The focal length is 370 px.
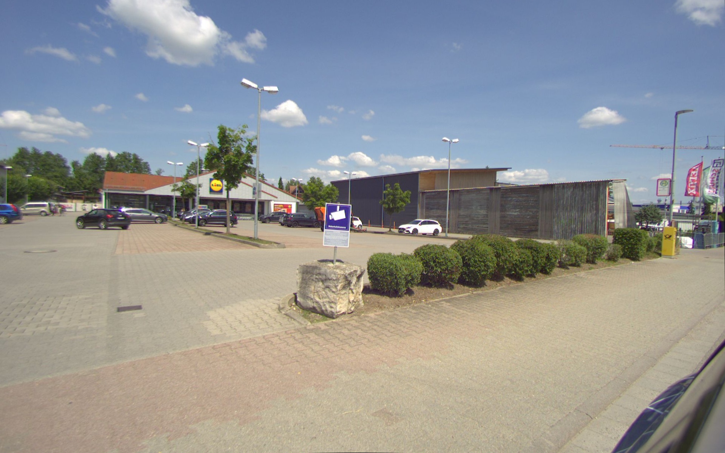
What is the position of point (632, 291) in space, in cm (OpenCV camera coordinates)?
(579, 140, 789)

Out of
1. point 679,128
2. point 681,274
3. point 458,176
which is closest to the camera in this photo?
point 681,274

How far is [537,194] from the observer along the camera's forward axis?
1369 inches

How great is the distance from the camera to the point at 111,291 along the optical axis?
252 inches

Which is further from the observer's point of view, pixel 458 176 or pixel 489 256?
pixel 458 176

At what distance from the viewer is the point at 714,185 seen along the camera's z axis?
119ft

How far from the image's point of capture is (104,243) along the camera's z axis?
49.4 ft

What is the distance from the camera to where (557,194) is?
1307 inches

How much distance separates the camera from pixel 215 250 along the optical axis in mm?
12354

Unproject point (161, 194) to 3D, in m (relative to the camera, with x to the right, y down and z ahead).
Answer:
(-27.90, -3.79, 53.29)

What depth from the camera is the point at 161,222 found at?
38.6 m

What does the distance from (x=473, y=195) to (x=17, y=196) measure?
61967 mm

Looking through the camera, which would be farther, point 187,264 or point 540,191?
point 540,191

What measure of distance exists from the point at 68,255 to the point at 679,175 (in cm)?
2354

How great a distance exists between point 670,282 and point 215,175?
744 inches

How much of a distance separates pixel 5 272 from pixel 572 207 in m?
35.4

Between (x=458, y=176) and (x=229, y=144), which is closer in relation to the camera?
(x=229, y=144)

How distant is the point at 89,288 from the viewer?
6596 mm

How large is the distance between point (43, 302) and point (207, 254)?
563 centimetres

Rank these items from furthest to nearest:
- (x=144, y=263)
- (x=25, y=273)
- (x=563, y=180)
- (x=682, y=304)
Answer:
(x=563, y=180) > (x=144, y=263) > (x=25, y=273) > (x=682, y=304)

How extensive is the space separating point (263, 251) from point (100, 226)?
21146 millimetres

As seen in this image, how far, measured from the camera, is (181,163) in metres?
41.3

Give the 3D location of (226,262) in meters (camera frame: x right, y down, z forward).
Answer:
(-3.43, 1.02, 9.83)
